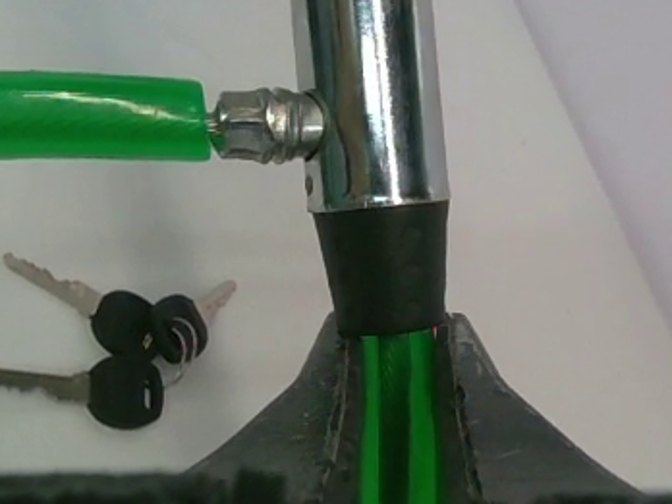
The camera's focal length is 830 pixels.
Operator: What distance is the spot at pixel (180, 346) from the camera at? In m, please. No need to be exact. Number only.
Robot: 0.27
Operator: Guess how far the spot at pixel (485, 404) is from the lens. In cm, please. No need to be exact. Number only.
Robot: 10
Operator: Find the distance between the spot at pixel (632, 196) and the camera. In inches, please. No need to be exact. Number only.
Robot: 27
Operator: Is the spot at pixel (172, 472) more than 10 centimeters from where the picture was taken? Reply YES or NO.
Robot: YES.
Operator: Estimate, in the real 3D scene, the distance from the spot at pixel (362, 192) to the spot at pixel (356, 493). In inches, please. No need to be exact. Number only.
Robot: 2
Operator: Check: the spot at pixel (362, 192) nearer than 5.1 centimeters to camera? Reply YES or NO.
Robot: NO.
